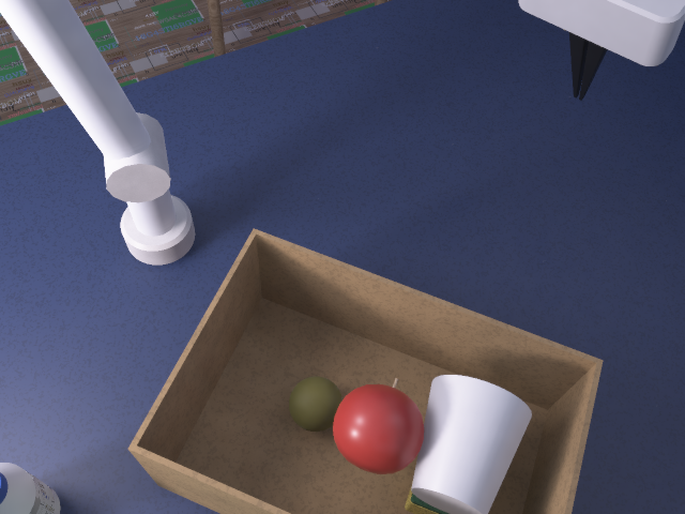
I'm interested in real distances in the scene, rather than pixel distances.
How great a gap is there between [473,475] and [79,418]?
347 mm

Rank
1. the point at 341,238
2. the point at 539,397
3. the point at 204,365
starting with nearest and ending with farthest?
the point at 204,365, the point at 539,397, the point at 341,238

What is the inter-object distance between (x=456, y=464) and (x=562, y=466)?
0.293ft

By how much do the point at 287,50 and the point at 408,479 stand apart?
0.539 m

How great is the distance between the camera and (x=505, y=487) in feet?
1.902

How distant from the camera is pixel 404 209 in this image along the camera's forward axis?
728 millimetres

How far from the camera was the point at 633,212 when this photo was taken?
2.441ft

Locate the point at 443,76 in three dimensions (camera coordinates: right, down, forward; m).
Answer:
(0.127, -0.226, 0.835)

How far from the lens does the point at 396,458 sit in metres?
0.481

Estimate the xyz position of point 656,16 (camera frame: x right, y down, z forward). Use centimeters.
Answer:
(22.4, -17.1, 47.5)

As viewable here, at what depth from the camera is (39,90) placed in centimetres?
166.1

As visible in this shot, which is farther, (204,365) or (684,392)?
(684,392)

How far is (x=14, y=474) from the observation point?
1.600 feet

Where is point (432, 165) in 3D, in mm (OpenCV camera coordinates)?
(103, -105, 761)

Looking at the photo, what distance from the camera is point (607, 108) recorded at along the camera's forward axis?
82.3 cm

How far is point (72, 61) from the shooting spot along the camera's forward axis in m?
0.455

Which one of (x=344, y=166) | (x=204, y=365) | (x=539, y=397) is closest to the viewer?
(x=204, y=365)

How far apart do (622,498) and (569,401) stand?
0.368ft

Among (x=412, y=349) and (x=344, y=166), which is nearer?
(x=412, y=349)

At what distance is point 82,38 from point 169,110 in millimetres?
327

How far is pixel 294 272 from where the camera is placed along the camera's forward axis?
58.8cm

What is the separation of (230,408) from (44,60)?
0.325m
